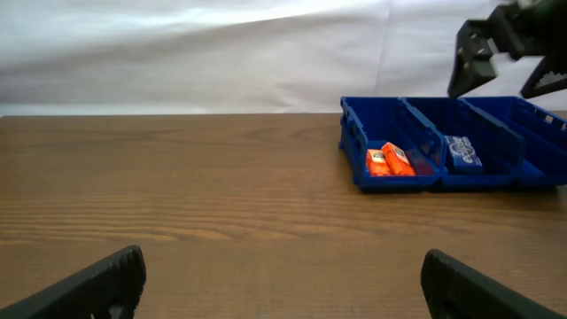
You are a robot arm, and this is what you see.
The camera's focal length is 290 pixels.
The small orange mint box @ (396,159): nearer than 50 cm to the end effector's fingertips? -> Yes.
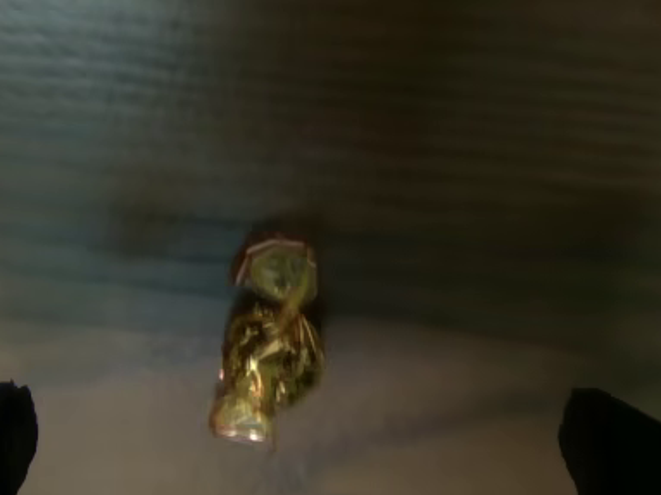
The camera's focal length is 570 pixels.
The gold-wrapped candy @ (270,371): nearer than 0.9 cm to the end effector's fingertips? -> No.
